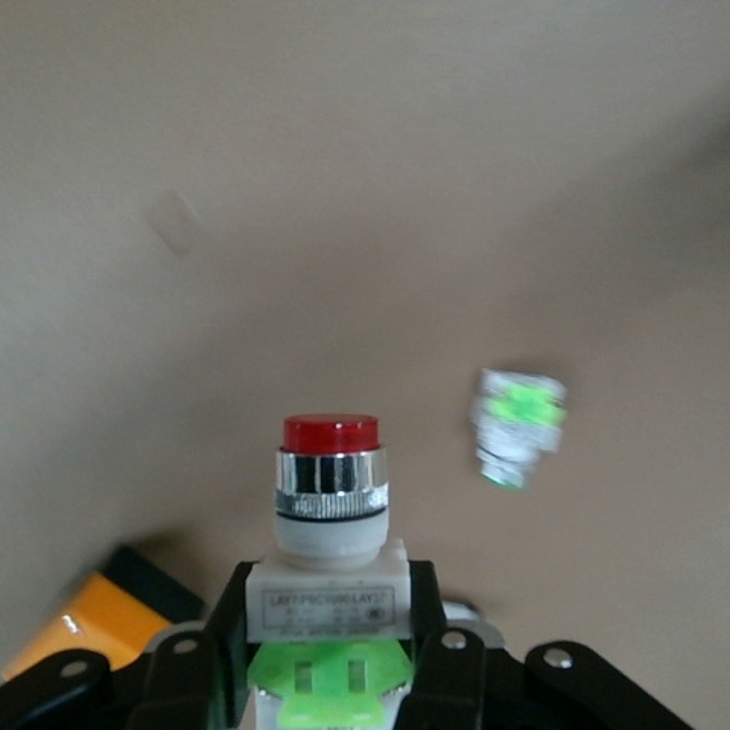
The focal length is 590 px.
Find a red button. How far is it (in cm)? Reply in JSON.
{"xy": [315, 434], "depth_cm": 14.2}
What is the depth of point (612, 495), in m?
0.36
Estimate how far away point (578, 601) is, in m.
0.40
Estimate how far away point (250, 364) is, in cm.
32.9
